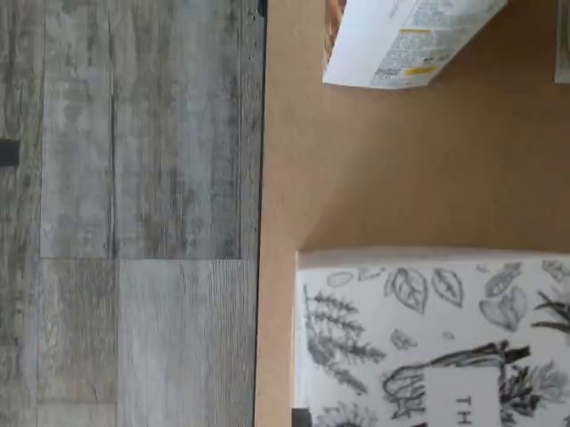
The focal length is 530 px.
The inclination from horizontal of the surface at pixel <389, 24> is 90 deg.
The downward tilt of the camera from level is 88 deg.
